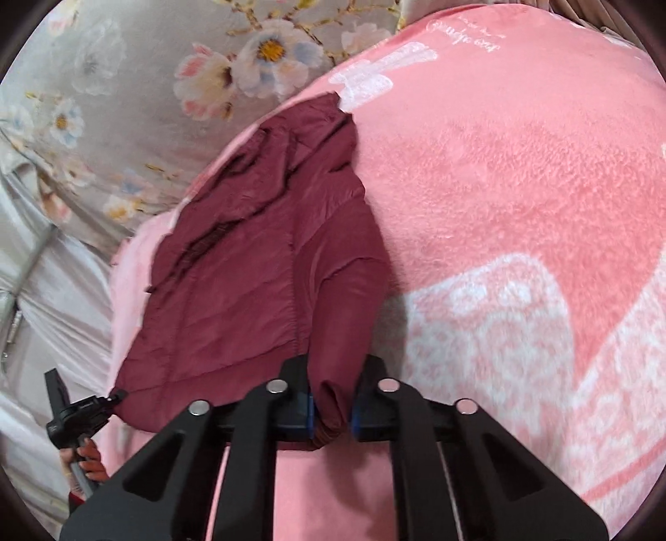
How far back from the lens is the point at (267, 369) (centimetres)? 14.9 centimetres
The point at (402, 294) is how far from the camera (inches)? 5.6 inches
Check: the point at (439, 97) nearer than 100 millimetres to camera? no
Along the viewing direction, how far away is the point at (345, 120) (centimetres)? 27.7 centimetres
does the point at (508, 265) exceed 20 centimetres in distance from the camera no
